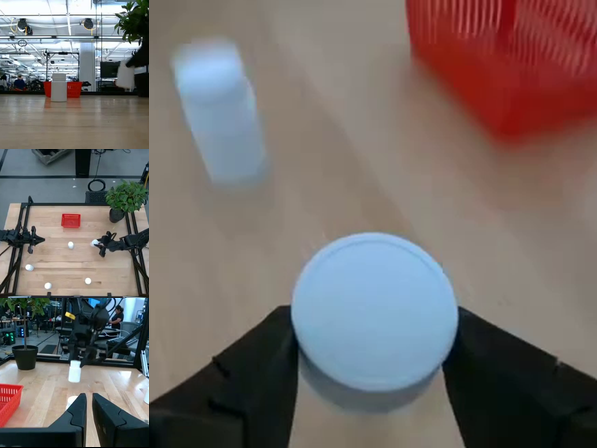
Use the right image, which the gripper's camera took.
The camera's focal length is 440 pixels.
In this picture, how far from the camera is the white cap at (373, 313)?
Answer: 91 mm.
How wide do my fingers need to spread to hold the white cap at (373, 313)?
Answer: 35 mm.
